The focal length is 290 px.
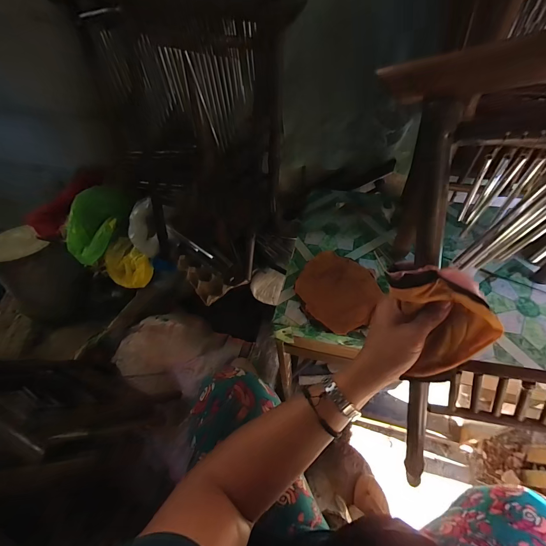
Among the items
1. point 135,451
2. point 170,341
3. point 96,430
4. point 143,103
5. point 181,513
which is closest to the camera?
point 181,513

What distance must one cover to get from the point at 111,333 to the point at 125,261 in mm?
321

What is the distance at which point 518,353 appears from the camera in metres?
0.473

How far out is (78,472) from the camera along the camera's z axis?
0.708 meters

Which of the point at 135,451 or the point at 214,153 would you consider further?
the point at 135,451

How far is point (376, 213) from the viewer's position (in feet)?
2.216

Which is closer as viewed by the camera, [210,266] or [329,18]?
[329,18]

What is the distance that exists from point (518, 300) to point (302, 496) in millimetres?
496

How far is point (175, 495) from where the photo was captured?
300mm

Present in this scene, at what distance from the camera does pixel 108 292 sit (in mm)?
1055

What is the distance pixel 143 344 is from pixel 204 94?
77.4 centimetres

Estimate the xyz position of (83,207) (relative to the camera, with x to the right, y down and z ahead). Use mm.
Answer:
(-509, -176, 788)

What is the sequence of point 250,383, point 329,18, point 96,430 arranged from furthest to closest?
1. point 96,430
2. point 329,18
3. point 250,383

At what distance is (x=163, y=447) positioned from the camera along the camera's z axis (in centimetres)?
89.5

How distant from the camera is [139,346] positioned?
988 mm

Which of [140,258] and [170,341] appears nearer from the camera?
[140,258]

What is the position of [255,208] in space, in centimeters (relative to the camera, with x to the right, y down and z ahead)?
(-4.5, -16.2, 74.3)

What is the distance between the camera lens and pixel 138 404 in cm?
79.7

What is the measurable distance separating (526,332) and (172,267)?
0.783 meters

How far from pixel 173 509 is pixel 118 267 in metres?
0.666

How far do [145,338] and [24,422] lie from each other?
481 mm

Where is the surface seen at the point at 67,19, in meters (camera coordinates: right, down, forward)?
(-0.409, -0.505, 0.586)

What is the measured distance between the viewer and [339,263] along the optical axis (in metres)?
0.592
